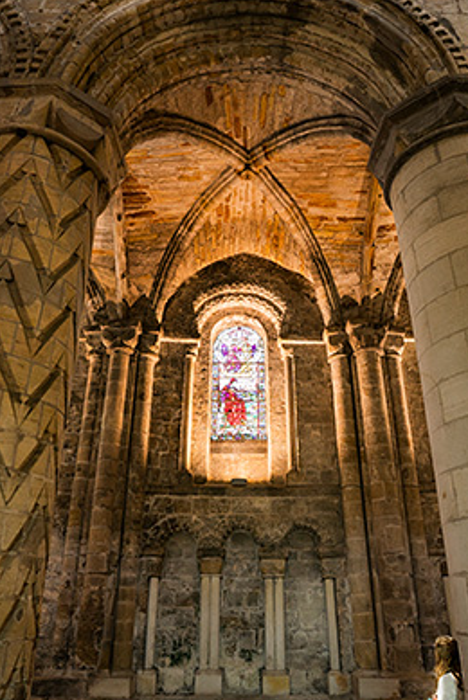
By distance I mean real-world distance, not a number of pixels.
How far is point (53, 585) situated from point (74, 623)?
0.69 metres

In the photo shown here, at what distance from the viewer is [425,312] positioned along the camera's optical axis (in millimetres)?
3327

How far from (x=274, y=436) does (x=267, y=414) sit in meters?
0.42

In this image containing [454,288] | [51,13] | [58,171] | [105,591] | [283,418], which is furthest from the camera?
[283,418]

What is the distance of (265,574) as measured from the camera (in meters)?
7.25

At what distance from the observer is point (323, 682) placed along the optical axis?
6.72 meters

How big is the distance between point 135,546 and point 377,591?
3.44 meters

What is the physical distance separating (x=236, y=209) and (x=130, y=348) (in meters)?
3.05

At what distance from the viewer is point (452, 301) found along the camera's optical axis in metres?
3.15

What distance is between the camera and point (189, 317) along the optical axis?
9327 mm

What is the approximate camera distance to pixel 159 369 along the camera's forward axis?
8.84 metres

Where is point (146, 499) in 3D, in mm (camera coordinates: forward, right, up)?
(7664, -1370, -2358)

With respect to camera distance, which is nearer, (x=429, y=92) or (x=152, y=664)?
(x=429, y=92)

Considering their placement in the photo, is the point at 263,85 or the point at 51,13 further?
the point at 263,85

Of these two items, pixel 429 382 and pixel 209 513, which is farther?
pixel 209 513

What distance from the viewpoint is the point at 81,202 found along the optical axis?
150 inches

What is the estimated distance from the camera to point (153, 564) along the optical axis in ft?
23.8

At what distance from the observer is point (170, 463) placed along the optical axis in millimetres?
8043

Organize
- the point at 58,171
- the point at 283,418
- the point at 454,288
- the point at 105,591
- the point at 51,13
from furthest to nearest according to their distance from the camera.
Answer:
the point at 283,418 → the point at 105,591 → the point at 51,13 → the point at 58,171 → the point at 454,288

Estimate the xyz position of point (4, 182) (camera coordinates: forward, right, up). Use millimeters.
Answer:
(3487, -1583, 1145)

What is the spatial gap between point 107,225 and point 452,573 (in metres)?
6.69

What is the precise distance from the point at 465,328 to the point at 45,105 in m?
3.44

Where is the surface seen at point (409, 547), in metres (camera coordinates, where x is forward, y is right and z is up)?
(7.02, 2.54, -2.88)
